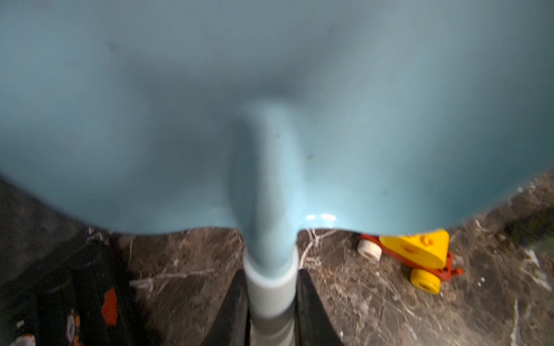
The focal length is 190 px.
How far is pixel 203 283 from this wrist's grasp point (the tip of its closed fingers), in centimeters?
22.3

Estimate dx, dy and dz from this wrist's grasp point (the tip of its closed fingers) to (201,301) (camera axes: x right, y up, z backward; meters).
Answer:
(-0.094, -0.117, -0.163)

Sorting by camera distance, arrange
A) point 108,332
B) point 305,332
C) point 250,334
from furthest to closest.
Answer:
point 108,332, point 250,334, point 305,332

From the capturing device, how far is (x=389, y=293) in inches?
9.39

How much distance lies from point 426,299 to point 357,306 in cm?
8.1

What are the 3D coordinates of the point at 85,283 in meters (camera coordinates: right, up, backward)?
(-0.264, -0.154, -0.274)

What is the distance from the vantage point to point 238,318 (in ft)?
0.211

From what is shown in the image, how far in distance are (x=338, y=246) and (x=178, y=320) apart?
23.0cm

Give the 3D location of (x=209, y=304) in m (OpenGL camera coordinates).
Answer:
(-0.082, -0.169, -0.255)

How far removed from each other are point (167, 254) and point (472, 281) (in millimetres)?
409

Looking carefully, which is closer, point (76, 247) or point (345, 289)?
point (345, 289)

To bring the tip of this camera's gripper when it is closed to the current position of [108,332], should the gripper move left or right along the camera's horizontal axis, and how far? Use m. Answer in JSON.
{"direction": "left", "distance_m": 0.204}

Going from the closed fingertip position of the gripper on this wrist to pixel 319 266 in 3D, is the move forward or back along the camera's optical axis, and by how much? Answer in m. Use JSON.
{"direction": "forward", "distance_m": 0.169}

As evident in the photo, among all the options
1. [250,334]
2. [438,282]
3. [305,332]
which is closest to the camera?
[305,332]

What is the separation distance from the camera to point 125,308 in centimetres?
24.7

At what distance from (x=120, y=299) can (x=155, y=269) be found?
0.048 m

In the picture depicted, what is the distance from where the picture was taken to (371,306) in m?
0.234

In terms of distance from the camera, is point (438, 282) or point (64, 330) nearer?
point (438, 282)

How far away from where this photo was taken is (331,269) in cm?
26.1

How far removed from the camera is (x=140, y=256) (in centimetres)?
30.1

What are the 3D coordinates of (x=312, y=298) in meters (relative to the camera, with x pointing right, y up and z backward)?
(0.015, -0.045, -0.071)

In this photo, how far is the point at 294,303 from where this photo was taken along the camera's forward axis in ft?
0.240

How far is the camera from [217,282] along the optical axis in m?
0.269

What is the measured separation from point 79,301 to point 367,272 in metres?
0.384

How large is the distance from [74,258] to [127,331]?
0.460 feet

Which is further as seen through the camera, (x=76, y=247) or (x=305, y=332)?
(x=76, y=247)

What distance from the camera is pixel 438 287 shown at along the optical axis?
0.220 metres
